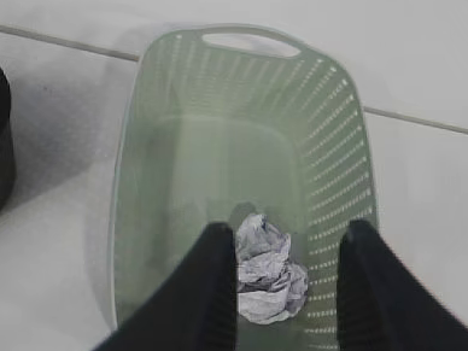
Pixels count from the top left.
gap fingertips the paper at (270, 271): 25.1 centimetres
gap fingertips the basket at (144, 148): 31.9 centimetres
